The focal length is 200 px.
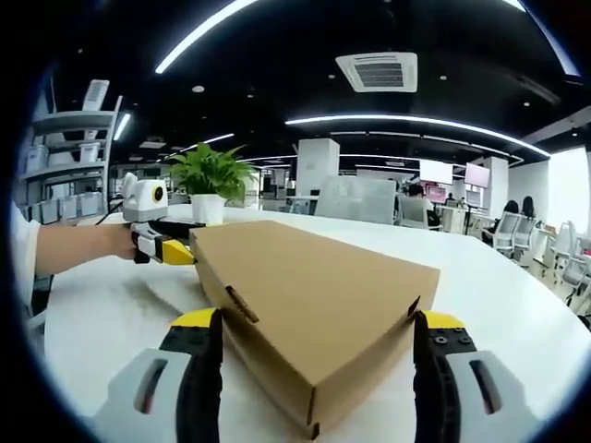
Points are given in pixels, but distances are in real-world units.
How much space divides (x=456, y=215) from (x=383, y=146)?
279.0cm

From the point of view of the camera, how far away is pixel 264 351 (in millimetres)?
75

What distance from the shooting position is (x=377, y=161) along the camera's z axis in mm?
5267

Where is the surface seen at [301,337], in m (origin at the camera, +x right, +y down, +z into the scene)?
(-0.004, 0.049, 0.074)

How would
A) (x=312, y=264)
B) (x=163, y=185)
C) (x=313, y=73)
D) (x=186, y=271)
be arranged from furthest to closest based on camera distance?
(x=313, y=73), (x=186, y=271), (x=163, y=185), (x=312, y=264)

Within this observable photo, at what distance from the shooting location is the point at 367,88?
2206 millimetres

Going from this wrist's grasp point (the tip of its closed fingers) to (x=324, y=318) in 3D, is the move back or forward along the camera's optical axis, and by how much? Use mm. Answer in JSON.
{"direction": "back", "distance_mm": 40}

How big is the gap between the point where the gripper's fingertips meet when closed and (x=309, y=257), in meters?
0.047

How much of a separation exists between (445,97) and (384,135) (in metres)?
2.449

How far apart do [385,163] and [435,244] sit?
208.05 inches

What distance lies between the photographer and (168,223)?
258mm

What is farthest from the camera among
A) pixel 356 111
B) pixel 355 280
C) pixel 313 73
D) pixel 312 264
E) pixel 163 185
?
pixel 356 111

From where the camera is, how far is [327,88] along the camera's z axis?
8.521 feet

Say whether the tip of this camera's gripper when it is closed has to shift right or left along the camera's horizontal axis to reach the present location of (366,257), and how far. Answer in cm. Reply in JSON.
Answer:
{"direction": "right", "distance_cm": 3.8}

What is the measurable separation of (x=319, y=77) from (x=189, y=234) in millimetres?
3050

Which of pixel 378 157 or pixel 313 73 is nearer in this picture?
pixel 313 73

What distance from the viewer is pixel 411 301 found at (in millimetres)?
101

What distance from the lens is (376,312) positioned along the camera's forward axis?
9.3 centimetres

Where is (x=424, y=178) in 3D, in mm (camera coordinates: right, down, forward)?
(1916, -778, 2818)

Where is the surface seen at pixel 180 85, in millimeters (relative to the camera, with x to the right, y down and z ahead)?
(-2155, -2308, 2025)

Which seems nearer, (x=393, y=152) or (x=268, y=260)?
(x=268, y=260)

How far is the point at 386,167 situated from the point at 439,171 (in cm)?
273.8

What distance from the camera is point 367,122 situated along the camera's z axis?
3.884 metres

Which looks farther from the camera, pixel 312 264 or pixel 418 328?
pixel 312 264

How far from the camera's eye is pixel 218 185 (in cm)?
65.4

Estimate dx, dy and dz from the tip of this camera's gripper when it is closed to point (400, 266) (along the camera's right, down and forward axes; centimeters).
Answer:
(6.3, -2.1, 2.0)

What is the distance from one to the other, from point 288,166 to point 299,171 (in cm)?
60.0
